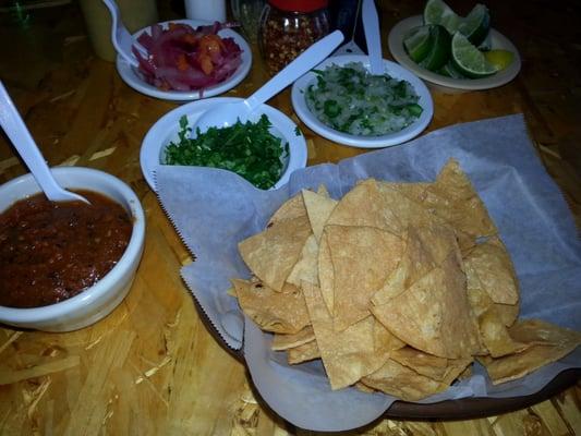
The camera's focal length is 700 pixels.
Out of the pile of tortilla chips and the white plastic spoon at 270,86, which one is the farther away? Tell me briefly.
The white plastic spoon is the more distant one.
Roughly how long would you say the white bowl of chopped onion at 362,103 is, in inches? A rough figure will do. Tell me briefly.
It's about 5 inches long.
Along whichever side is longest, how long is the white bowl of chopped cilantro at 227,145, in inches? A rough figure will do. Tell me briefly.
around 5 inches
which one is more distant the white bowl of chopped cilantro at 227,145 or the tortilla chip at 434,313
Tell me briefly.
That's the white bowl of chopped cilantro.
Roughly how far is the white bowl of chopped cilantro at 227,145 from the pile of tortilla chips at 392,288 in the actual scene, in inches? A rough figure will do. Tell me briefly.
The distance is about 7 inches.
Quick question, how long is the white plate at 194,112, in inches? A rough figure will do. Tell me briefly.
Roughly 5 inches.
